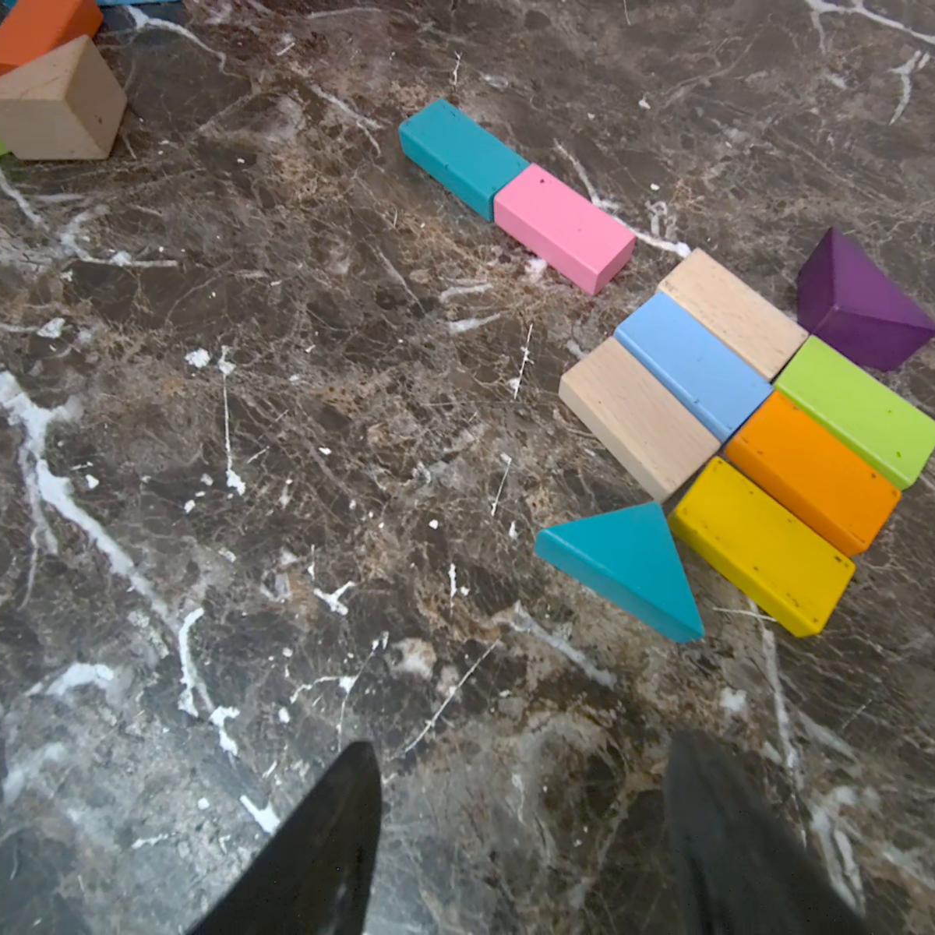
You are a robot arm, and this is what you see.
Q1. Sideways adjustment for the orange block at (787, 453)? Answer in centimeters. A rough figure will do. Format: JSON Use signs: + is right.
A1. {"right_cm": 10}

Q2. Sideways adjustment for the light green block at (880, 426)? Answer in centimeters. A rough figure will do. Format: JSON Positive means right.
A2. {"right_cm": 13}

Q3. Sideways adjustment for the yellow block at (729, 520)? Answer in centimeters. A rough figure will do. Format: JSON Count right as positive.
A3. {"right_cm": 7}

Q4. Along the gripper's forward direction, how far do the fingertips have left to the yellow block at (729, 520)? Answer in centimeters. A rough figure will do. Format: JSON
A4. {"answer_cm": 10}

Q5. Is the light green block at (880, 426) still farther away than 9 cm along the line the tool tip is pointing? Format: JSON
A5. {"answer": true}

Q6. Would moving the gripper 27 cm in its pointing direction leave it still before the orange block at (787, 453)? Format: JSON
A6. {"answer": false}

